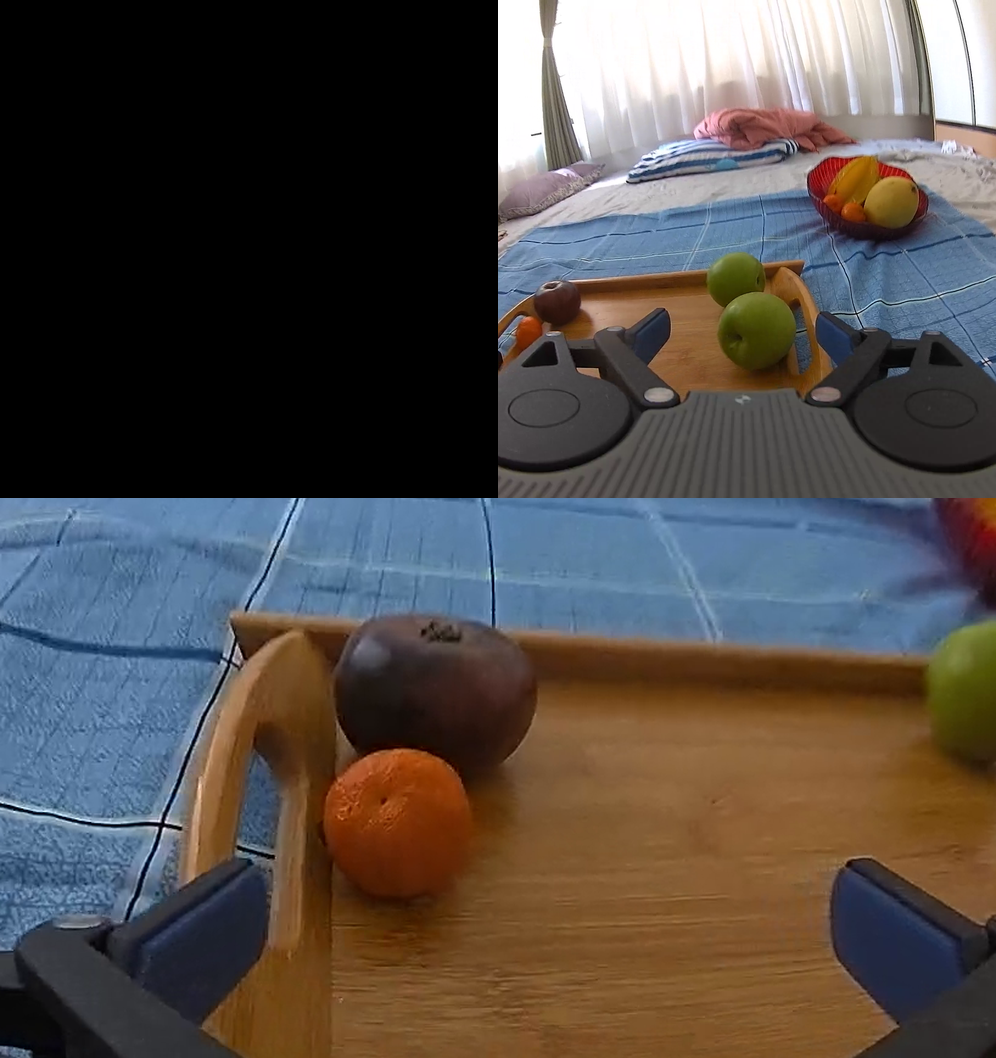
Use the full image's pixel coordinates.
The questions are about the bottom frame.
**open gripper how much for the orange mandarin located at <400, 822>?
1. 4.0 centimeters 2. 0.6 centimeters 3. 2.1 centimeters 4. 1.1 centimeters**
1

